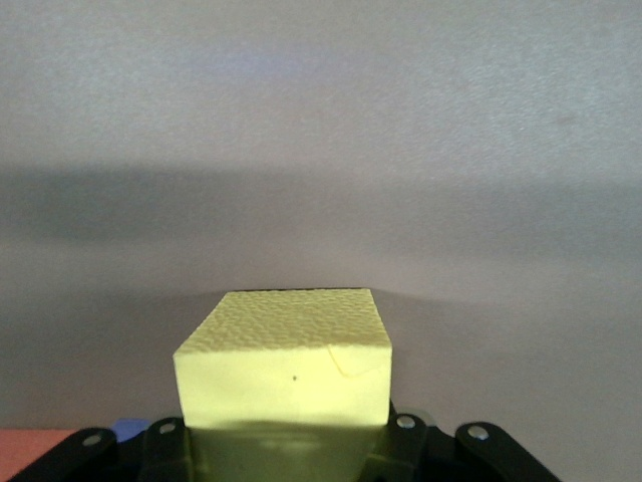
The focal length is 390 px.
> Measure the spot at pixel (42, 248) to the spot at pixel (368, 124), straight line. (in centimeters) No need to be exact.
15cm
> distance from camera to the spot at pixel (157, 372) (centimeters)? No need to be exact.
18cm
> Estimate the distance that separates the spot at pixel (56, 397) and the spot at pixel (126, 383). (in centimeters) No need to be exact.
4cm
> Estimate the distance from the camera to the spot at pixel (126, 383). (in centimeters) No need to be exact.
18cm
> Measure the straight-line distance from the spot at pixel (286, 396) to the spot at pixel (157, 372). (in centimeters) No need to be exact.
10cm
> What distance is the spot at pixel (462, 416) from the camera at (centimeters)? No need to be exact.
18cm
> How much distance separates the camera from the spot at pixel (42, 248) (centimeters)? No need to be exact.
17cm
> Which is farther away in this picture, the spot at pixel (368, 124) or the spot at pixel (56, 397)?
The spot at pixel (56, 397)
